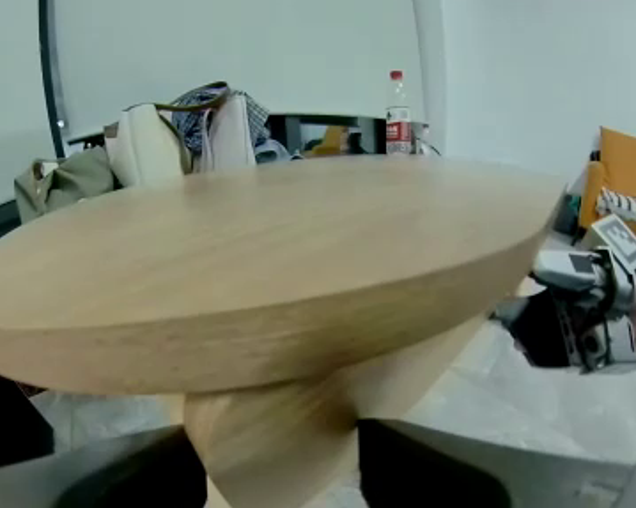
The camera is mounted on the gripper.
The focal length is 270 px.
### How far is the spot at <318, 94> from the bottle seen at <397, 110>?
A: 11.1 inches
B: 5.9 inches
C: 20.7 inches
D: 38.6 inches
C

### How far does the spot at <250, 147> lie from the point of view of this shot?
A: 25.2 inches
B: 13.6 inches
A

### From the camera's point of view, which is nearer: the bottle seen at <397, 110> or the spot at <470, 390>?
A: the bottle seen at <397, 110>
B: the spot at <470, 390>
B

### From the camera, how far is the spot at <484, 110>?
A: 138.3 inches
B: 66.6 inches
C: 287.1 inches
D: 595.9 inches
B

